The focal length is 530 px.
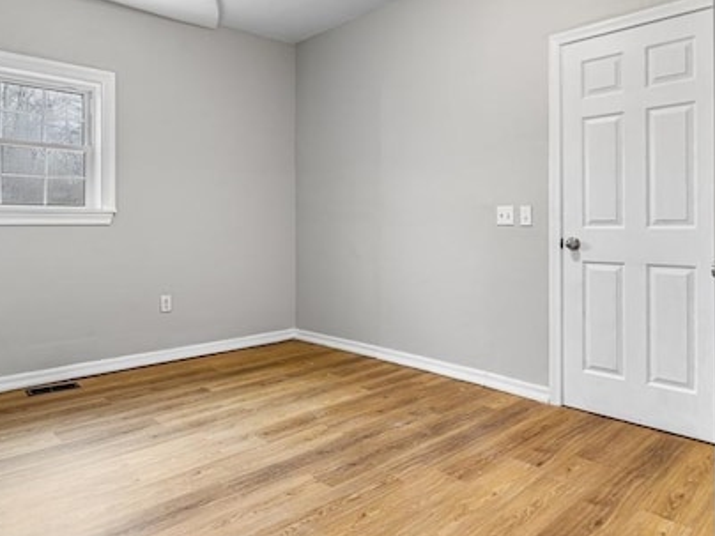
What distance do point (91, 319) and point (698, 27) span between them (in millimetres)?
3950

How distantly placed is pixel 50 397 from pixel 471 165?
2.97m

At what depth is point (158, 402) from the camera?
311cm

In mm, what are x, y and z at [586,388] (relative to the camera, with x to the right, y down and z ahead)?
(1256, 656, 2926)

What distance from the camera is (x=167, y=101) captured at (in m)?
3.96

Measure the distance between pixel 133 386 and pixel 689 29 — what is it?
369 centimetres

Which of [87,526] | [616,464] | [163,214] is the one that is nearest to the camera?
[87,526]

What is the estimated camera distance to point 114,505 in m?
1.97

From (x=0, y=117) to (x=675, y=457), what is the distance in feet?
13.8

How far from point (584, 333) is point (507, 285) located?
20.8 inches

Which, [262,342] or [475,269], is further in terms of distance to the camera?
[262,342]

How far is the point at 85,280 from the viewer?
3645 mm

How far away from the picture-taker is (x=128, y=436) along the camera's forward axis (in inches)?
103

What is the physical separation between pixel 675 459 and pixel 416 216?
2.10 meters

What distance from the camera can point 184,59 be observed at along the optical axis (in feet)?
13.3

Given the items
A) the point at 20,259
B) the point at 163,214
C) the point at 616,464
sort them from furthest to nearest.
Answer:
the point at 163,214
the point at 20,259
the point at 616,464

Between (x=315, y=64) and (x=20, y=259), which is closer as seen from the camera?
(x=20, y=259)

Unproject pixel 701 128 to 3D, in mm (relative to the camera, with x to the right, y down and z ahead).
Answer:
(1615, -658, 2464)

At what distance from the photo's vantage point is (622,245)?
2.78 m

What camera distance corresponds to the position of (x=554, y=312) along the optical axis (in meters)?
3.02

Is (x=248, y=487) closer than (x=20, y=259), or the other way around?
(x=248, y=487)

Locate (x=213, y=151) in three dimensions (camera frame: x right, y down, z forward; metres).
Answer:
(-1.17, -0.95, 4.23)

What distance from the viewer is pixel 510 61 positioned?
3.15 meters
